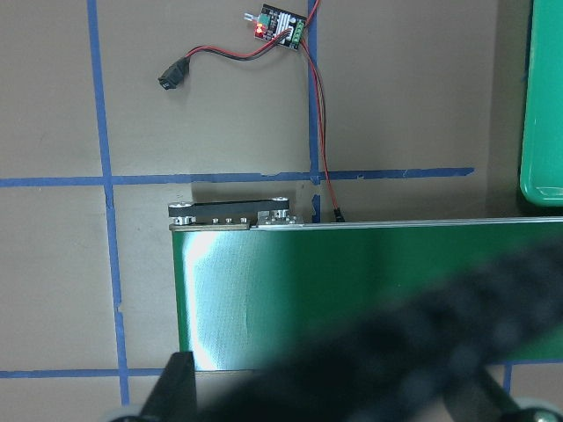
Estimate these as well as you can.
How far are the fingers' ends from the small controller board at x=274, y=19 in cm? The gap is 38.9 cm.
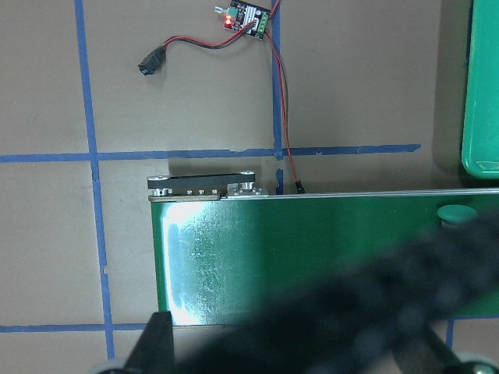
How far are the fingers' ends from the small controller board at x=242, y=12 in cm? The gap is 38.9 cm.
